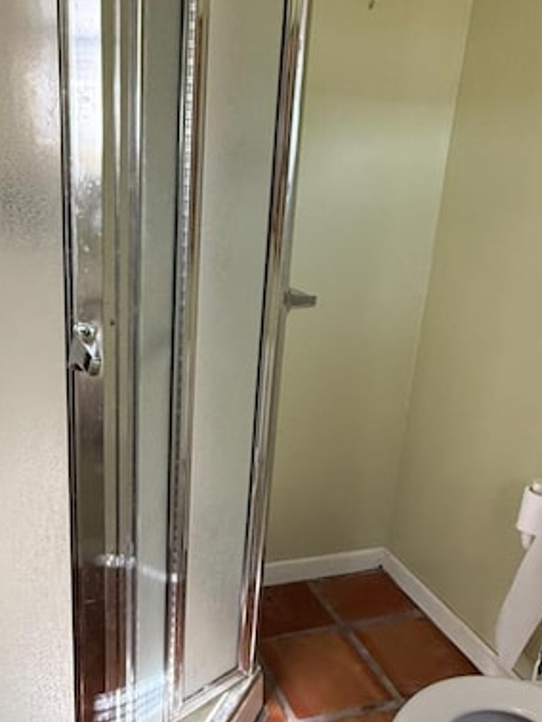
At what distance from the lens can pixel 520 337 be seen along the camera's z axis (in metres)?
1.78

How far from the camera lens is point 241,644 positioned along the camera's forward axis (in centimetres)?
161

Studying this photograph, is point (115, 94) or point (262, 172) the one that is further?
point (262, 172)

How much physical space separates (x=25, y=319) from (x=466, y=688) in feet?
3.60

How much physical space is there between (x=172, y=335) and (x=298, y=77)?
584 mm

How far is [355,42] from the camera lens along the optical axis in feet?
6.03

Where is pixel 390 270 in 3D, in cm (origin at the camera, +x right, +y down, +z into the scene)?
(36, -28, 207)

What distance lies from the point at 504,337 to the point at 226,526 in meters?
0.93

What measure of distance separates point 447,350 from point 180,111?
1272 mm

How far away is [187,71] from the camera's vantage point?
3.37ft

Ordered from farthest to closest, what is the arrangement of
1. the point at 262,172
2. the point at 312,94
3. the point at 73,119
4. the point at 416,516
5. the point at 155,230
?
the point at 416,516 > the point at 312,94 > the point at 262,172 > the point at 155,230 > the point at 73,119

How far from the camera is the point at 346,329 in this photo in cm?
206

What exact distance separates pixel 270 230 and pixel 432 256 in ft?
2.92

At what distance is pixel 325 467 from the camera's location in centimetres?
217

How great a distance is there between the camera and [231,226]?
1.28 meters

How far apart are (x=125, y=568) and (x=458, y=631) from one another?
140 centimetres

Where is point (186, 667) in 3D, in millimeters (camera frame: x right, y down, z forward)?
(-196, 687, 1395)

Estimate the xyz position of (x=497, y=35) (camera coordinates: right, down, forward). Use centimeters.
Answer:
(60, -87, 184)

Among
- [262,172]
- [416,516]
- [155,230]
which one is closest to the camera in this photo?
[155,230]

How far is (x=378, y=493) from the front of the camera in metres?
2.29

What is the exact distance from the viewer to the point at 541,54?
171 cm

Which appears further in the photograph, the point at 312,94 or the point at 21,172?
the point at 312,94

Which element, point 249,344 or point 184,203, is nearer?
point 184,203
